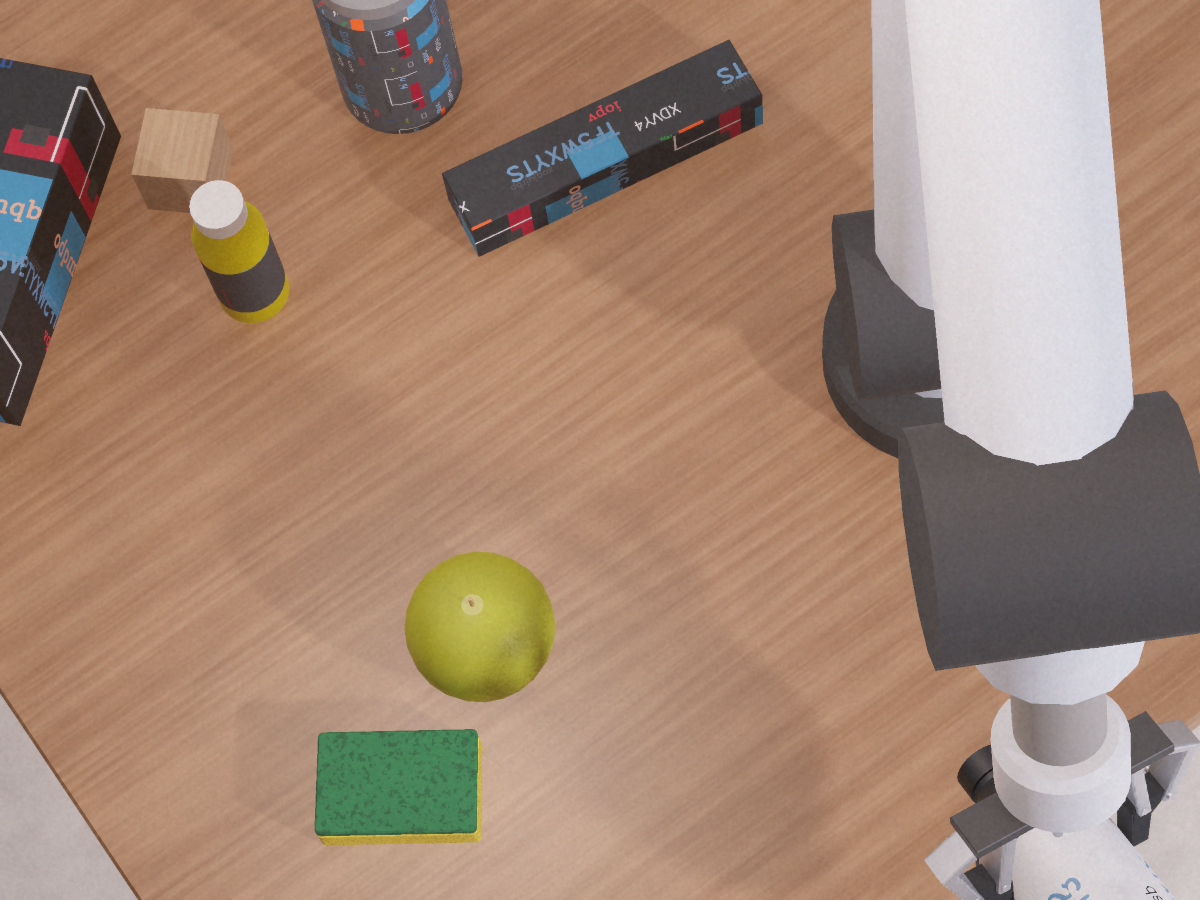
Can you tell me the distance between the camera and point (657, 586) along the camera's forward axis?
1.51 meters

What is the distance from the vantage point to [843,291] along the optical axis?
1.47 metres

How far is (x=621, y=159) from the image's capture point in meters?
1.57

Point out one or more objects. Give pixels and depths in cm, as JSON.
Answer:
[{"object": "box", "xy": [604, 147], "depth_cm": 157.7}, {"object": "sponge", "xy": [399, 787], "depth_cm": 145.1}]

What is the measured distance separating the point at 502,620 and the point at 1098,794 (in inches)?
14.10

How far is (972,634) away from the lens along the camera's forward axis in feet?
3.55

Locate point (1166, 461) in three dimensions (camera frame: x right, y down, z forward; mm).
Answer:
(225, 5, 1073)

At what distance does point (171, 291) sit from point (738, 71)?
1.182 ft

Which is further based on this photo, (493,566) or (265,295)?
(265,295)

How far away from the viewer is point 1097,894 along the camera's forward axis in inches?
50.11

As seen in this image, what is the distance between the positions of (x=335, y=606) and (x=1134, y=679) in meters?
0.45

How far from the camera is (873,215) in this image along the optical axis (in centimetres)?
145.1

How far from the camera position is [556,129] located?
158.4 cm

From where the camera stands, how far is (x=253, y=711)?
1501mm

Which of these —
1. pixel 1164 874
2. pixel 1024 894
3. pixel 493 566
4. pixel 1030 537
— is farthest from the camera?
pixel 1164 874

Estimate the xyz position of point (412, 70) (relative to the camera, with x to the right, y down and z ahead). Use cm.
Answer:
(-10.9, -22.0, 156.2)

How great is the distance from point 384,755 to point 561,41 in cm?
46.6

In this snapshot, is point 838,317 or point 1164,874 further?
point 1164,874
